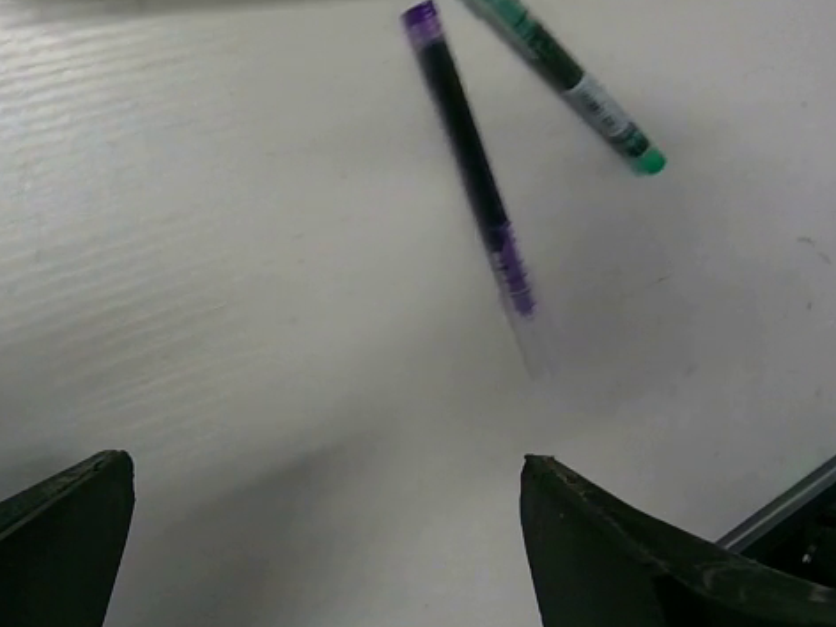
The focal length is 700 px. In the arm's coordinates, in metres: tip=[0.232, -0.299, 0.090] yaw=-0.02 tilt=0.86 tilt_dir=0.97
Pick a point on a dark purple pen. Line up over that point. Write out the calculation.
Dark purple pen: at (422, 20)
Spot straight below the gripper: (201, 404)
Offset right in the picture ≈ 0.074 m
Offset up in the picture ≈ 0.117 m
Picture right, in the arm's axes = (cos(yaw), sin(yaw)) = (cos(-0.02), sin(-0.02)) = (1.000, -0.020)
Picture up, in the arm's axes = (-sin(yaw), cos(yaw)) = (0.020, 1.000)
Move = offset right × picture right + offset up × picture up = 0.074 × (1.000, -0.020) + 0.117 × (0.020, 1.000) = (0.076, 0.116) m
New position = tip + move = (0.232, -0.299) + (0.076, 0.116) = (0.308, -0.183) m
Distance to move = √(0.076² + 0.116²) = 0.139 m
Lined up before the move (within 0.02 m)? 0.139 ≥ 0.02, so no
